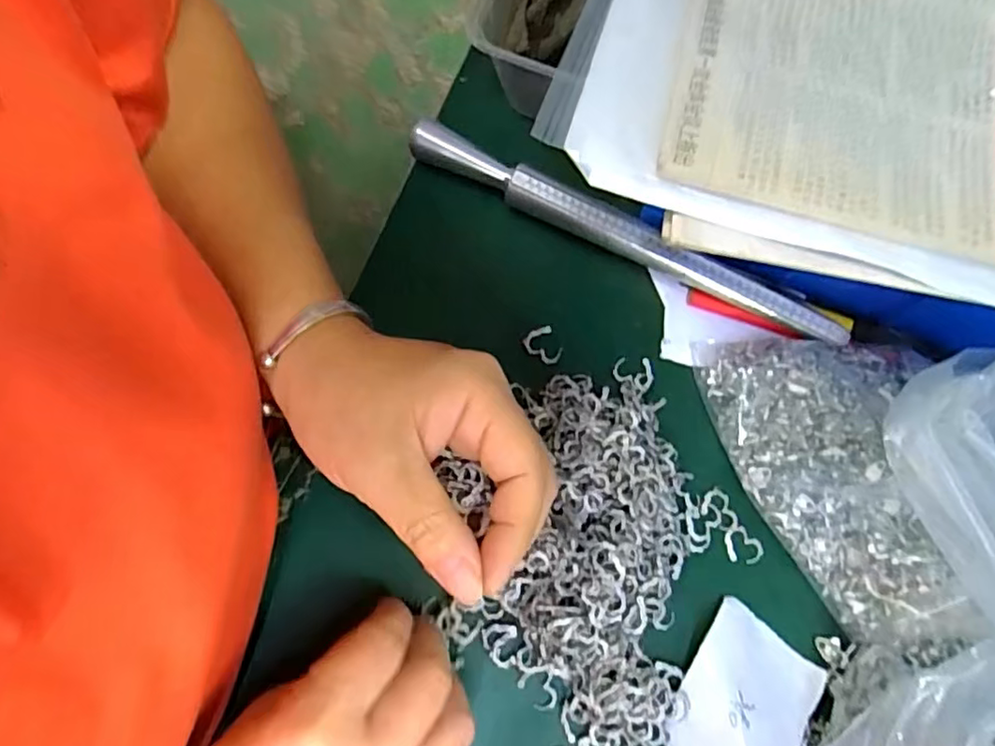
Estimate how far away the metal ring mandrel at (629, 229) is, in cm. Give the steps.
Opposite edges: (411, 132), (845, 343)
True size ≈ 24.8 cm
Apparent size = sqrt((845 - 411)^2 + (343 - 132)^2) = 483 px
Focal length ≈ 620 px
Distance = focal length * true size / apparent size = 620 * 24.8 / 483 = 31.8 cm
